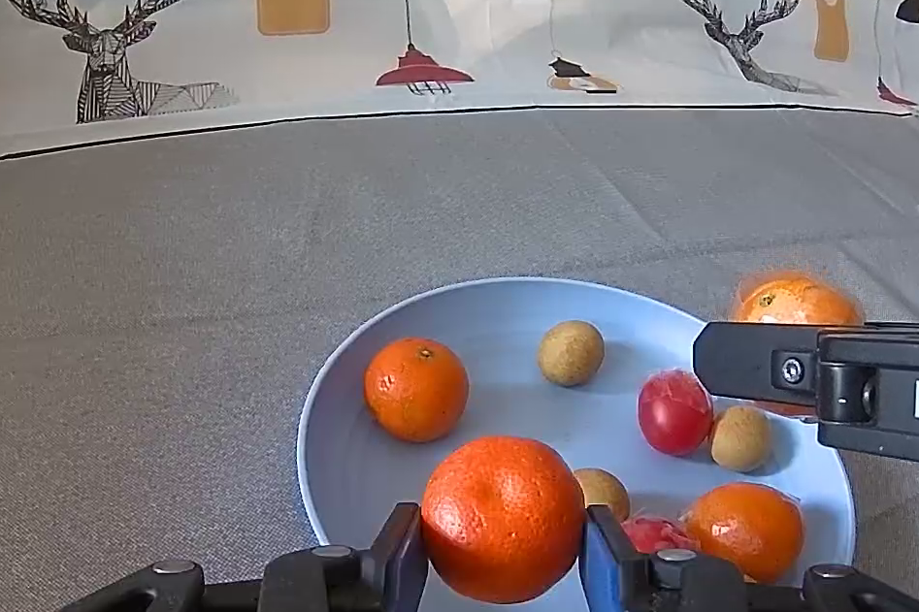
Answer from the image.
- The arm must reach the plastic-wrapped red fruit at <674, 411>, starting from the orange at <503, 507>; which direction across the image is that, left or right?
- Right
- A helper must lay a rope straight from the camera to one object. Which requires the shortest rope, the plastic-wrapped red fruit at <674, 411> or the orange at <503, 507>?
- The orange
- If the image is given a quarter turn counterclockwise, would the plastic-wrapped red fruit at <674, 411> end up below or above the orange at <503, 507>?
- Above
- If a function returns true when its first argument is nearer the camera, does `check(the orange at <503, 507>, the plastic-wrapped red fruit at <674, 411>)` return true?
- Yes
